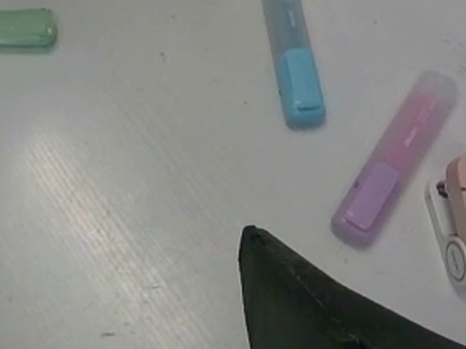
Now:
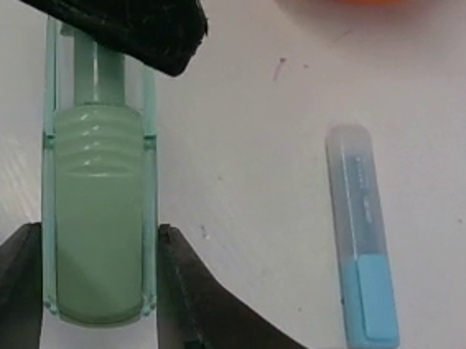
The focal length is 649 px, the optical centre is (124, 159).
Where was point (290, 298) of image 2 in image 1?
[237, 95]
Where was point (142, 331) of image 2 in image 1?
[120, 133]
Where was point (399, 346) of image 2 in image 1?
[329, 118]
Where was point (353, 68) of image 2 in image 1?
out of view
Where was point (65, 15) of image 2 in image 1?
moved
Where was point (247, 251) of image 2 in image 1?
[199, 65]
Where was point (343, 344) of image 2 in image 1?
[282, 123]
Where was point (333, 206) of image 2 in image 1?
[267, 24]
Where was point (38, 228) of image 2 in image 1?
on the gripper
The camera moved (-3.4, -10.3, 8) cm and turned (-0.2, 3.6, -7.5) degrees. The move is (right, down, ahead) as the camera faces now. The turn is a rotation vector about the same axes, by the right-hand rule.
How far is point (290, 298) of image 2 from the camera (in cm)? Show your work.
In image 1: (237, 95)
Lens distortion: small
Without the rotation = (237, 95) rotated by (0.2, -3.6, 7.5) degrees = (203, 106)
Shift in y = 106 - 298 = -192 px
Pixels from centre = 106 - 159 = -53 px
Depth = (focal length * move down - pixels from centre * move ahead) / shift = (649 * (-10.3) - (-53) * 8) / (-192) = (-6684.7 - (-424)) / (-192) = -6260.7 / (-192) = 32.6 cm
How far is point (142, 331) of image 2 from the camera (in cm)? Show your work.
In image 1: (120, 133)
Lens distortion: small
Without the rotation = (120, 133) rotated by (0.2, -3.6, 7.5) degrees = (83, 128)
Shift in y = 128 - 331 = -203 px
Pixels from centre = 128 - 159 = -31 px
Depth = (focal length * move down - pixels from centre * move ahead) / shift = (649 * (-10.3) - (-31) * 8) / (-203) = (-6684.7 - (-248)) / (-203) = -6436.7 / (-203) = 31.7 cm
